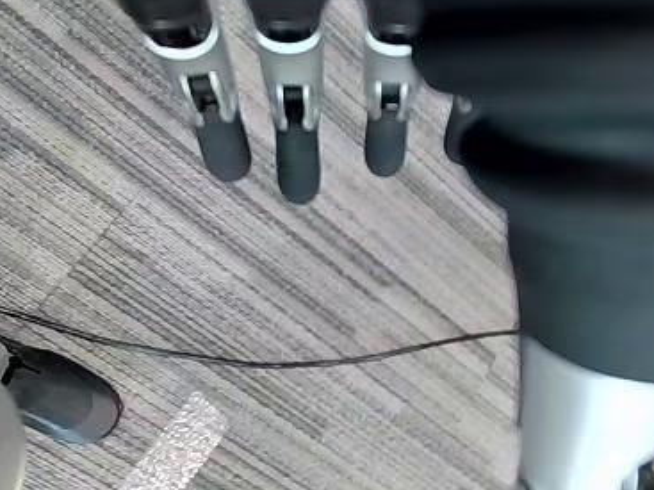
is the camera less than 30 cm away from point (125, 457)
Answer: Nope.
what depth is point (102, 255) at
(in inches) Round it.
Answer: 22 in.
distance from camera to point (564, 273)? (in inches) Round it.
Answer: 3 in.
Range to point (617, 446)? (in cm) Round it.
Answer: 8 cm.
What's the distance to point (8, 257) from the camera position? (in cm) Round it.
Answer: 54 cm.
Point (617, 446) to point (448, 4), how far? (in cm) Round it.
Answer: 7 cm.
